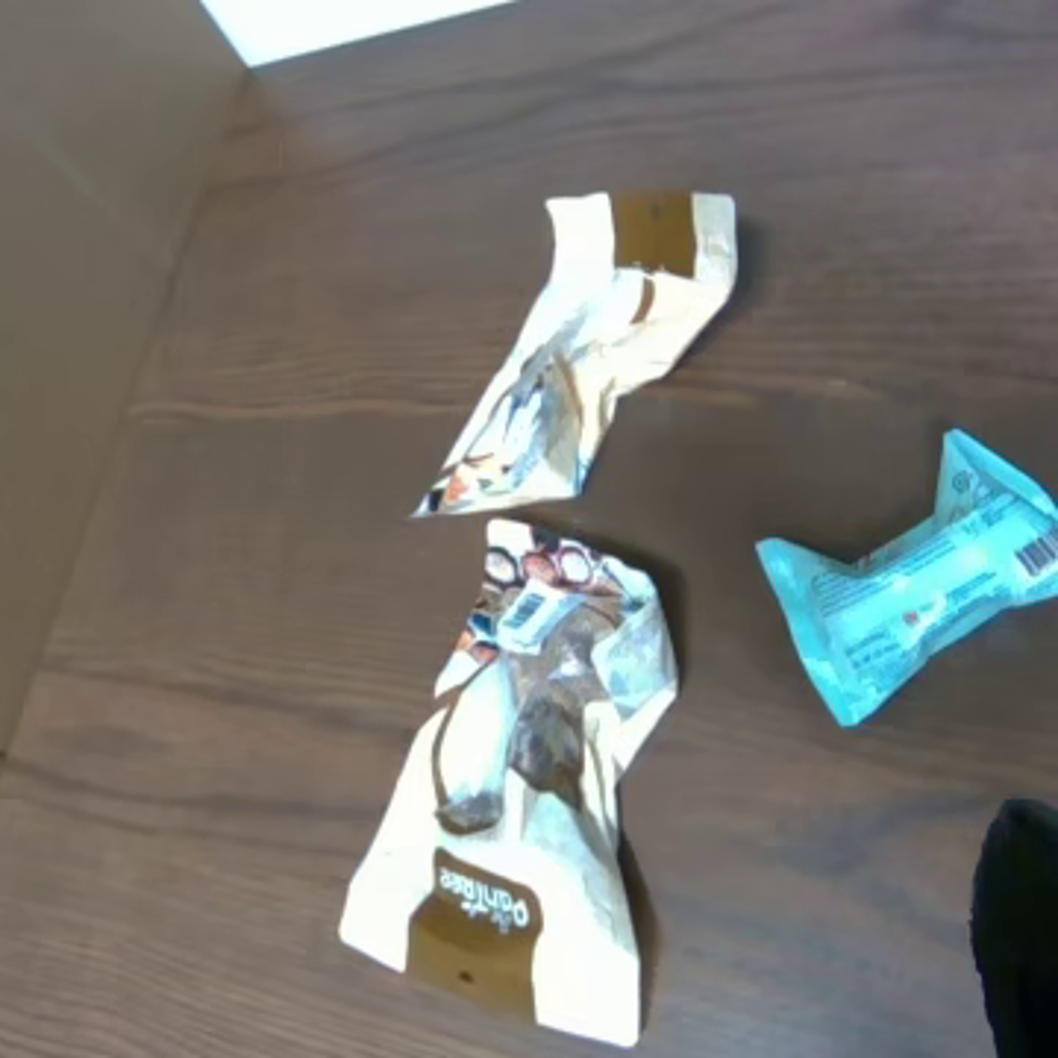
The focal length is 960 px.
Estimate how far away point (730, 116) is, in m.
0.572
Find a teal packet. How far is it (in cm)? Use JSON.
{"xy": [997, 556], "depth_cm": 37.6}
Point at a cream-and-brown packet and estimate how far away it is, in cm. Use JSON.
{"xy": [489, 897], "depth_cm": 42.1}
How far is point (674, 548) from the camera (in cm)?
47.8
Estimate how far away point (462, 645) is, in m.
0.500
